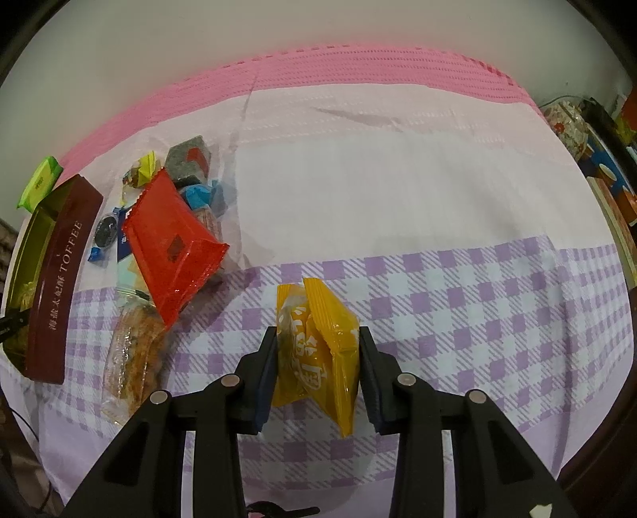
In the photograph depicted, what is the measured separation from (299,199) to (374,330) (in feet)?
0.33

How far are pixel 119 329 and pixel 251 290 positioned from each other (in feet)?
0.32

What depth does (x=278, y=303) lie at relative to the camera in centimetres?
11.8

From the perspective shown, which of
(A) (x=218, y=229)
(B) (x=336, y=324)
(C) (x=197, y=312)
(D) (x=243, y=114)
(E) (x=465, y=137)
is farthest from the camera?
(D) (x=243, y=114)

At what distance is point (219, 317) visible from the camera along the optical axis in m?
0.14

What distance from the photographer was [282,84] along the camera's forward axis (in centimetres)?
22.8

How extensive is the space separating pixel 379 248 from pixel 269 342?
9.0 cm

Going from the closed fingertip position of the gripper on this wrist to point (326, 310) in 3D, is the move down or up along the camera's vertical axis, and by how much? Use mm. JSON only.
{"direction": "up", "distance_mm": 20}

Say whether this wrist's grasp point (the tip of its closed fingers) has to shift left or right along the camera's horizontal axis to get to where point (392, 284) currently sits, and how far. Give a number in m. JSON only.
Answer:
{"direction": "right", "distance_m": 0.044}

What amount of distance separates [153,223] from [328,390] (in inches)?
5.54

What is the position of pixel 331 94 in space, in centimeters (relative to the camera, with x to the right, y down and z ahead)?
(1.5, -18.9, 21.5)

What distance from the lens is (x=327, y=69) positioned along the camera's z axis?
23.2 centimetres

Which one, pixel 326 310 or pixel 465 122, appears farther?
pixel 465 122

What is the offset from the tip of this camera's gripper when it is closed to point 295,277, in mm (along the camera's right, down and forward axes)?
(-14, -33, 18)

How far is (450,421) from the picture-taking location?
0.06 meters

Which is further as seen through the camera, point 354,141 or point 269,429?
point 354,141

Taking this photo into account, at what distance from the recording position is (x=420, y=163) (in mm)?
174

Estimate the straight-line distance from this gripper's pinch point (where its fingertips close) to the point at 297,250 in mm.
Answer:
56

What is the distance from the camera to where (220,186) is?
0.18m

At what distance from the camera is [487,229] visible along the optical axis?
0.490ft

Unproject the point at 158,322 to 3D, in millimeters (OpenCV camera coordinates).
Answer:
(-95, 31, 123)

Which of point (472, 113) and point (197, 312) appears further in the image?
point (472, 113)

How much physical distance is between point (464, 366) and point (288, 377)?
0.333ft

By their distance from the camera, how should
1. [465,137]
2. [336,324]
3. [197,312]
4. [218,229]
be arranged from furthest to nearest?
[465,137] → [218,229] → [197,312] → [336,324]

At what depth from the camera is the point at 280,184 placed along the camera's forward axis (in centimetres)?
17.5

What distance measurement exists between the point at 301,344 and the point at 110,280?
173 millimetres

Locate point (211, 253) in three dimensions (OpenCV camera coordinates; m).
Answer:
(-0.055, -0.009, 0.120)
